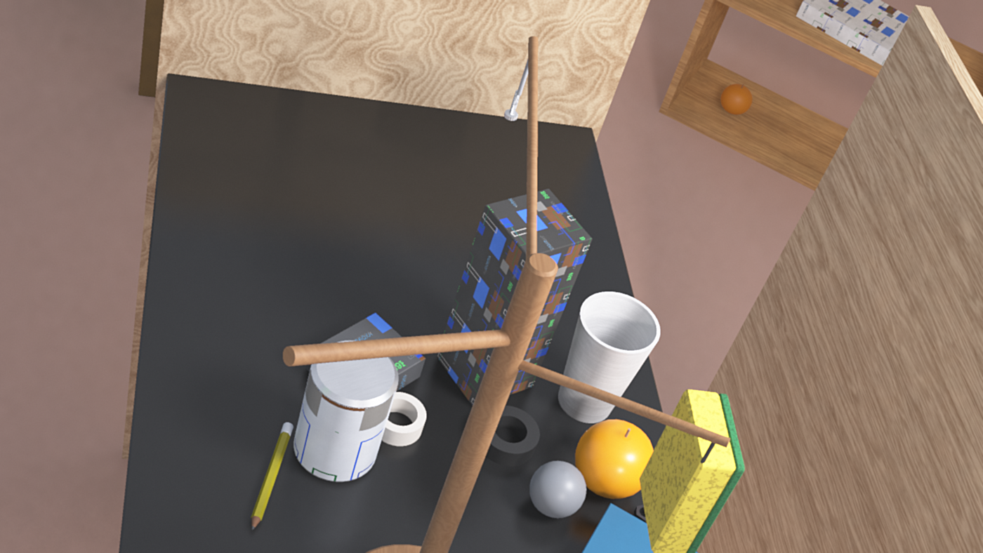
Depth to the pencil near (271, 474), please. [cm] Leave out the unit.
116.6

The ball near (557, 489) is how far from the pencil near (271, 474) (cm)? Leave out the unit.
24.7

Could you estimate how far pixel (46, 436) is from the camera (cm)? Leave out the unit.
200.3

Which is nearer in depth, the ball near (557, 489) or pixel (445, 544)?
pixel (445, 544)

